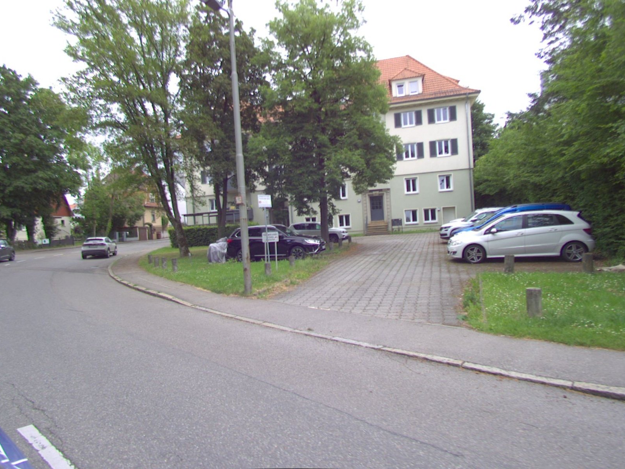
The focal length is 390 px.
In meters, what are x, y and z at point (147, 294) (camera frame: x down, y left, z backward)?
(1.68, 4.76, -11.08)

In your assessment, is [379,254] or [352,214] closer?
[379,254]

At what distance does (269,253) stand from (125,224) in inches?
2204

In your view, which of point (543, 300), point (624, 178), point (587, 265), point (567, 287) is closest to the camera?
point (543, 300)

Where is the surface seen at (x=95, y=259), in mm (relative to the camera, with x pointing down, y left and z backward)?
(1723, 15568, -27367)

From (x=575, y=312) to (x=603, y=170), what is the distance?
28.9 feet

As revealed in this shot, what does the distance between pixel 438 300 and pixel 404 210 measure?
28163 millimetres

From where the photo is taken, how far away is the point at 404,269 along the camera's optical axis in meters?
12.4

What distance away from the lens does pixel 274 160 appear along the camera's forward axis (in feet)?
75.7

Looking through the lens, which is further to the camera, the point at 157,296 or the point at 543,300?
the point at 157,296

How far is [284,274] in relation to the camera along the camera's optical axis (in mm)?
12858

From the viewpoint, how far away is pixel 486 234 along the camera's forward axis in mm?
12885

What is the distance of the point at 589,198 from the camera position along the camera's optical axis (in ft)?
45.5

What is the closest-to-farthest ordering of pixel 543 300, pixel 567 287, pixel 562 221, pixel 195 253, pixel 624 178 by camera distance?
pixel 543 300, pixel 567 287, pixel 624 178, pixel 562 221, pixel 195 253

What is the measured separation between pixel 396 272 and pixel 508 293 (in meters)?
4.82

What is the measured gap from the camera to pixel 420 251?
58.8 feet

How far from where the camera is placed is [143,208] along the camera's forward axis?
5384cm

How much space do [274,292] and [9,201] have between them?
117 ft

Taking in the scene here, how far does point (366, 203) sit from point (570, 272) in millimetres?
27314

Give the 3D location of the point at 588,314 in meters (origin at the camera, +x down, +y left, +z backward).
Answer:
(1.14, -4.04, -5.90)

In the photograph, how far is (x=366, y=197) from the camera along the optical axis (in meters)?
36.1

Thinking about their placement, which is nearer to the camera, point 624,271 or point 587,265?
point 624,271

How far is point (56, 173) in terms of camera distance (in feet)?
116
